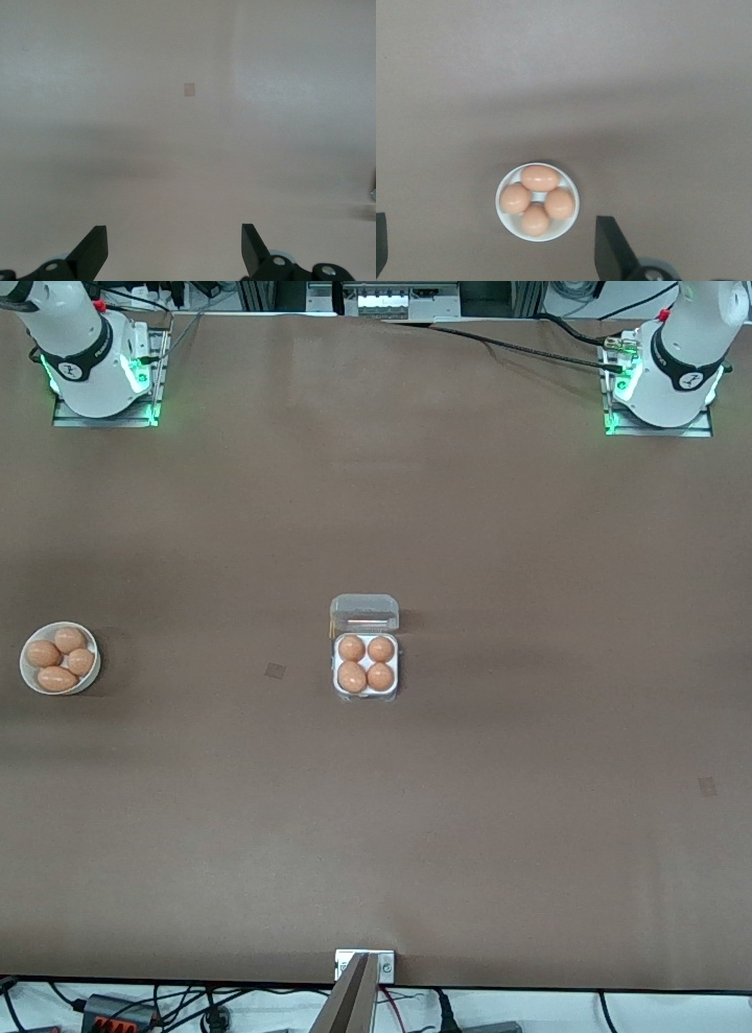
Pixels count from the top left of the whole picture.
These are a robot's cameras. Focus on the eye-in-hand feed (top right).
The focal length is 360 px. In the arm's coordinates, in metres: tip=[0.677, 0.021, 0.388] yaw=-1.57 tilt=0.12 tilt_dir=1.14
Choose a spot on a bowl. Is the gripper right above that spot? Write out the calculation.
Bowl: pixel (505, 221)
Spot straight below the gripper: (536, 116)
Gap right in the image: about -0.045 m
Gap up in the image: about -0.153 m
Image right, in the arm's axes = (cos(yaw), sin(yaw)) = (cos(-1.57), sin(-1.57)) = (0.001, -1.000)
Image up, in the arm's axes = (-sin(yaw), cos(yaw)) = (1.000, 0.001)
Move = gap right * image right + gap up * image up = -0.045 * (0.001, -1.000) + (-0.153) * (1.000, 0.001) = (-0.153, 0.045) m
New position = tip + move = (0.677, 0.021) + (-0.153, 0.045) = (0.524, 0.066) m
Distance to move = sqrt((-0.153)^2 + 0.045^2) = 0.159 m
Lined up (within 0.02 m)? 0.159 >= 0.02, so no
